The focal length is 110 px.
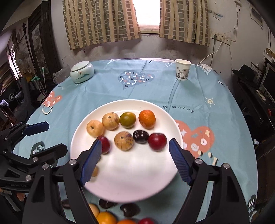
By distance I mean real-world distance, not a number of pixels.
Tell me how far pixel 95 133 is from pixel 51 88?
1.639 meters

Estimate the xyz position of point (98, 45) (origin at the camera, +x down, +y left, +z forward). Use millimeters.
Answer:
(-765, 432, 982)

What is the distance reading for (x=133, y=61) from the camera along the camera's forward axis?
577 mm

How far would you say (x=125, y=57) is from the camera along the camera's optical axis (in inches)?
41.40

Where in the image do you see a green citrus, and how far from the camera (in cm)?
(127, 120), 24.8 cm

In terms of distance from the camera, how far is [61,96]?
41.2cm

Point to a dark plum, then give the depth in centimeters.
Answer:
(140,136), 21.7 centimeters

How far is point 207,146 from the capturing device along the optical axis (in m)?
0.208

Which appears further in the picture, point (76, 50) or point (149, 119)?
point (76, 50)

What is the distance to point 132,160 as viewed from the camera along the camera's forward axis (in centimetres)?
21.1

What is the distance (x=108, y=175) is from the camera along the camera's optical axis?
0.189m

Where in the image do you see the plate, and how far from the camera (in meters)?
[130, 175], 0.188 meters

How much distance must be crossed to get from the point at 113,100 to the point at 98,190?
0.281 metres

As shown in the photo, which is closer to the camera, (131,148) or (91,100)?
(131,148)

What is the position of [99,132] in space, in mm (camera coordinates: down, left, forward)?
(46, 86, 239)

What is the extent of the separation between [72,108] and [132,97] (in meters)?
0.228

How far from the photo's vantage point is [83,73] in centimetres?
44.8

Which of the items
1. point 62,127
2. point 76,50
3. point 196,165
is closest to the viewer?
point 196,165

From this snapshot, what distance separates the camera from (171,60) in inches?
21.72

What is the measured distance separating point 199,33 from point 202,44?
0.369ft
